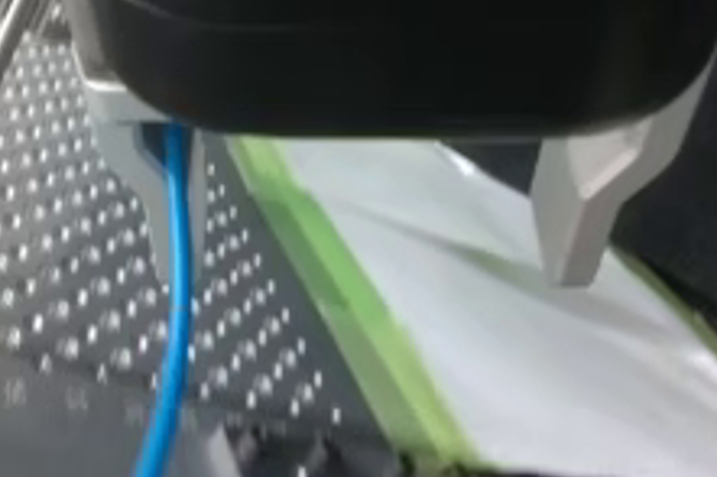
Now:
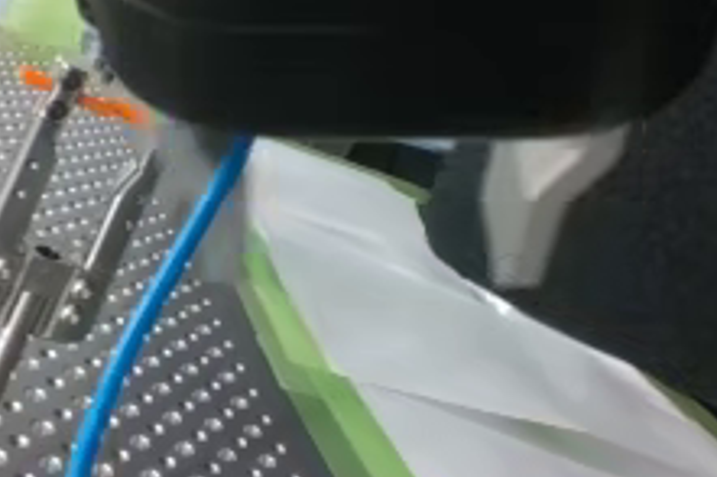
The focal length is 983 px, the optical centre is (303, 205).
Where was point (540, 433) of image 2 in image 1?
[488, 262]
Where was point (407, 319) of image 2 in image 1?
[372, 159]
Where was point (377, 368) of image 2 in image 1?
[341, 190]
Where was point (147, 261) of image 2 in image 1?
hidden
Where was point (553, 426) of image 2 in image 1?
[501, 259]
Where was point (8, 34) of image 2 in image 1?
out of view
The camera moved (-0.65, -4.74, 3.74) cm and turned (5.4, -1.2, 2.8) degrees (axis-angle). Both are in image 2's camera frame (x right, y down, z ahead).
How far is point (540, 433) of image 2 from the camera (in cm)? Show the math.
Same point in image 1: (488, 262)
Lens distortion: small
With the camera's turn undone = (488, 262) rotated by (-5.4, 1.2, -2.8) degrees = (516, 346)
Parallax in y = 346 - 433 = -87 px
Pixels from centre = 346 - 205 = 141 px
Depth = (focal length * move down - pixels from centre * move ahead) / parallax = (983 * (-4.74) - 141 * 3.74) / (-87) = (-4659.42 - 527.34) / (-87) = -5186.76 / (-87) = 59.6 cm
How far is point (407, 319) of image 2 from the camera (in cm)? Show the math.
Same point in image 1: (372, 159)
Lens distortion: small
With the camera's turn undone = (372, 159) rotated by (-5.4, 1.2, -2.8) degrees = (393, 248)
Parallax in y = 248 - 319 = -71 px
Pixels from centre = 248 - 205 = 43 px
Depth = (focal length * move down - pixels from centre * move ahead) / parallax = (983 * (-4.74) - 43 * 3.74) / (-71) = (-4659.42 - 160.82) / (-71) = -4820.24 / (-71) = 67.9 cm
